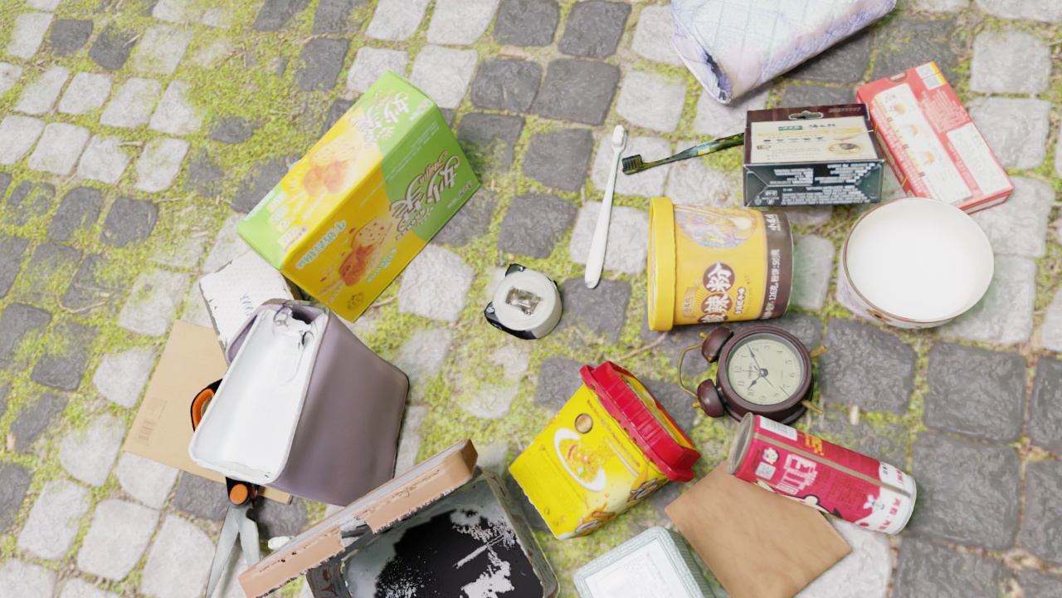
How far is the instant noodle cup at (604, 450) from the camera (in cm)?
63.8
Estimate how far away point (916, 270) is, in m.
0.62
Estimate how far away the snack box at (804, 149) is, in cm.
69.5
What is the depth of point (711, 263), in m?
0.61
